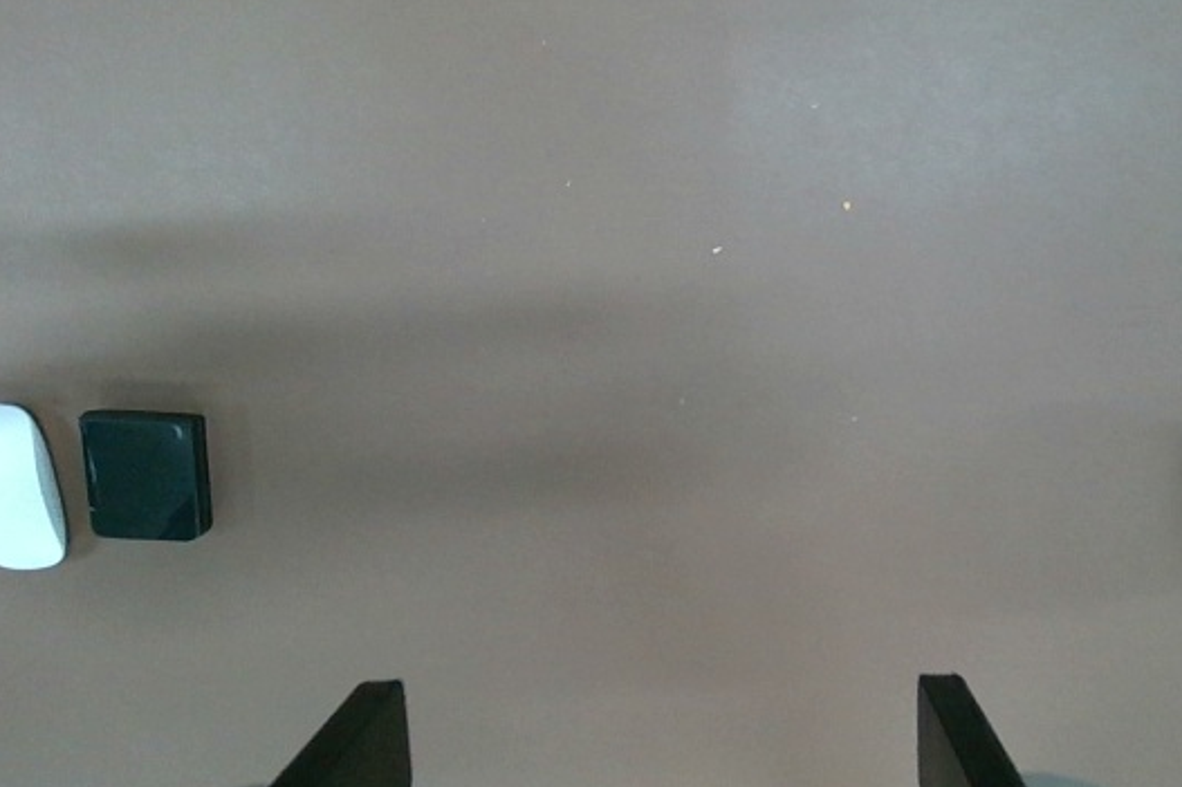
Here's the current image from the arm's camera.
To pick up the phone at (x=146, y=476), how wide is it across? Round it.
Roughly 8 cm
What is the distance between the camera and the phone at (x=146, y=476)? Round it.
Roughly 56 cm
